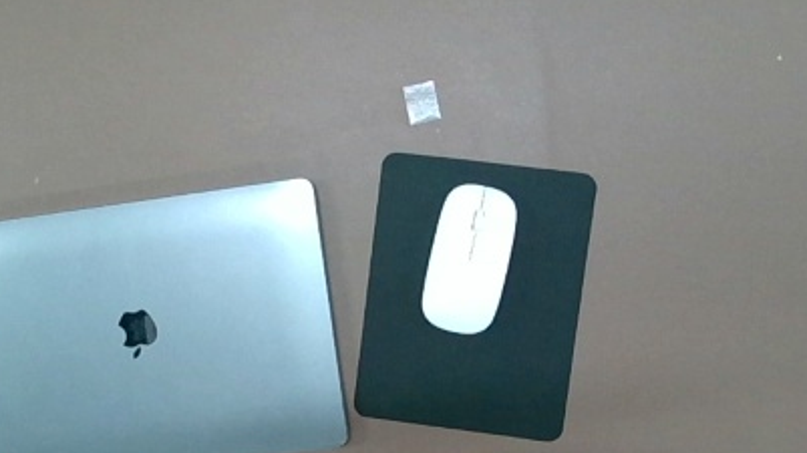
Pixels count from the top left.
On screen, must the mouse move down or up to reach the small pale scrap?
Up.
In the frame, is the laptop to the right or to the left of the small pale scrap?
Left.
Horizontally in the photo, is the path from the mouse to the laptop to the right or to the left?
Left.
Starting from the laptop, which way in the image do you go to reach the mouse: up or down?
Up.
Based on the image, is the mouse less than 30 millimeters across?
No.
